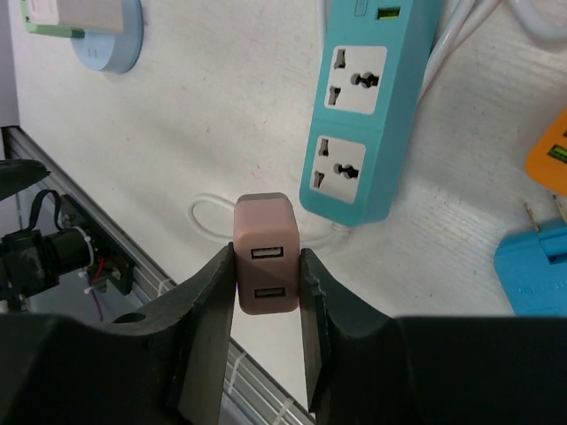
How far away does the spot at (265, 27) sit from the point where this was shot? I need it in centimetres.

That's 26 centimetres.

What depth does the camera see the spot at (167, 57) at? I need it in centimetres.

Somewhere near 33 centimetres.

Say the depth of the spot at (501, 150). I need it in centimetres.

Maybe 19 centimetres.

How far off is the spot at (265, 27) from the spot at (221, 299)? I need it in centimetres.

Close to 23 centimetres.

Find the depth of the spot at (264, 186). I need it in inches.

12 inches from the camera.

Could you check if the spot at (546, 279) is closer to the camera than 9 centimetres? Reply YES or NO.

NO

